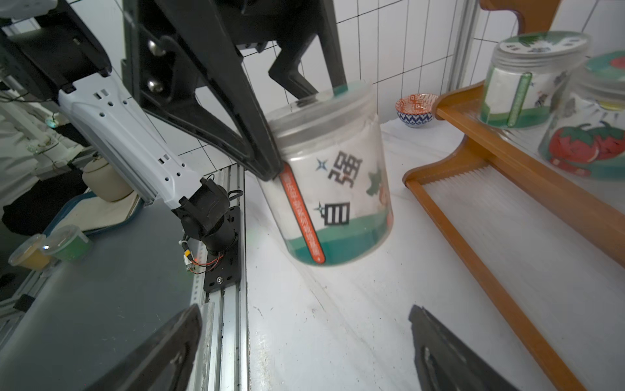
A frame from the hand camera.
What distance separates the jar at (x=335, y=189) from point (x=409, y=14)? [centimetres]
roughly 70.9cm
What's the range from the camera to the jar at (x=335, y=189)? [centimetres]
roughly 9.8cm
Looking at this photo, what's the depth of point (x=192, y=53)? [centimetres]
roughly 8.1cm
